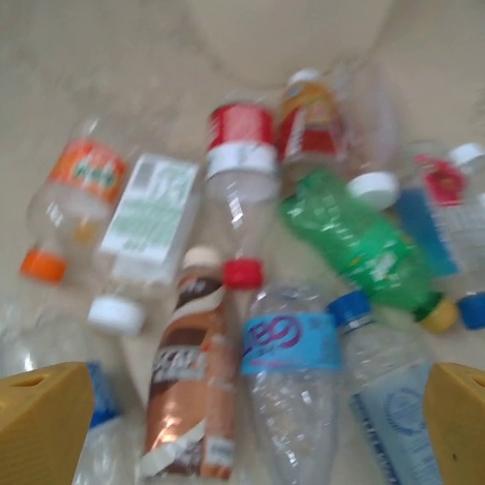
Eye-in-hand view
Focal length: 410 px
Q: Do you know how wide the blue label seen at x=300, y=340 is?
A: About 36 millimetres, judging by the image.
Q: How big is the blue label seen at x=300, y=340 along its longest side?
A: Around 65 millimetres, longest side.
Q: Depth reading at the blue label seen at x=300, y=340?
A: About 274 millimetres from the camera.
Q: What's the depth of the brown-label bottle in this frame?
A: The camera is 238 millimetres from the brown-label bottle.
